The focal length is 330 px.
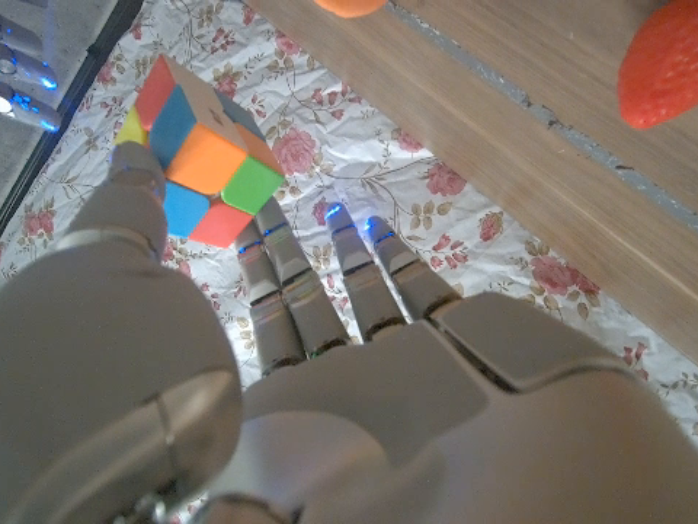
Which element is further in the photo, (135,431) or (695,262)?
(695,262)

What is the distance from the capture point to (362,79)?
0.499 meters

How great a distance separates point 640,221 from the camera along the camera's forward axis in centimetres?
30.1

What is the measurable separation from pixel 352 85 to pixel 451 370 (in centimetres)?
56.7

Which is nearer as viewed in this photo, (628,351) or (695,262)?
(695,262)

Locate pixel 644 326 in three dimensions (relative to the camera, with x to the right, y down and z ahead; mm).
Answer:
(415, 85, 491)

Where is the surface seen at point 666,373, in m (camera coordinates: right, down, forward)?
(0.440, 0.143, 0.486)

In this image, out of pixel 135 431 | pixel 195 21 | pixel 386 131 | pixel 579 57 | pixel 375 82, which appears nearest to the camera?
pixel 135 431

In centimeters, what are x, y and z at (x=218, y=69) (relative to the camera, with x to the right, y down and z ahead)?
(-26.1, -35.2, 63.7)

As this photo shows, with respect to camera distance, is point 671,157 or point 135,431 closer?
point 135,431

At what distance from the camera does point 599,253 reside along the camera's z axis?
40.5 centimetres

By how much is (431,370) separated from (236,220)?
11.3cm

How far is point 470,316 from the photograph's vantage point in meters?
0.083

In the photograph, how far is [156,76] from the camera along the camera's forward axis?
0.127 metres

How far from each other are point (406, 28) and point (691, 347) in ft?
1.621

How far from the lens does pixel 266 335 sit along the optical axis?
123mm

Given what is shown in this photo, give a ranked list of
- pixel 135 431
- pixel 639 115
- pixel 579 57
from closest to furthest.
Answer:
1. pixel 135 431
2. pixel 639 115
3. pixel 579 57

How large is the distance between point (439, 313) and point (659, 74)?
14.3cm

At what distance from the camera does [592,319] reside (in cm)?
49.4

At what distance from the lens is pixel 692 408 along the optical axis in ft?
1.576

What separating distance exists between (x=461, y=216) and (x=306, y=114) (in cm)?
32.0

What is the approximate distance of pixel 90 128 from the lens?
709 millimetres

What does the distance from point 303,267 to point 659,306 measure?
469 mm
